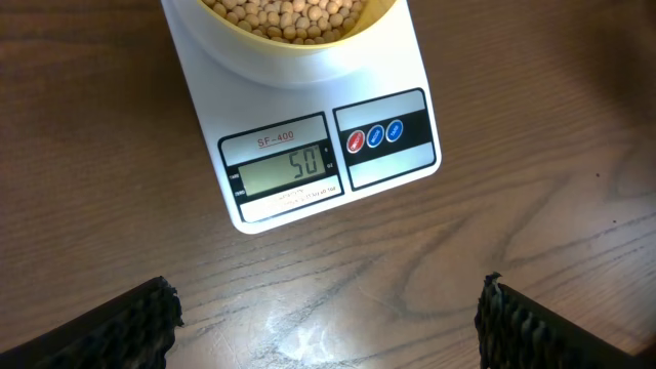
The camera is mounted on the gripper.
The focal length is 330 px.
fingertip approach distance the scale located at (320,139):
5 inches.
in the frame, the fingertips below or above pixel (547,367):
Above.
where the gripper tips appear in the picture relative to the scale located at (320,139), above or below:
Below.
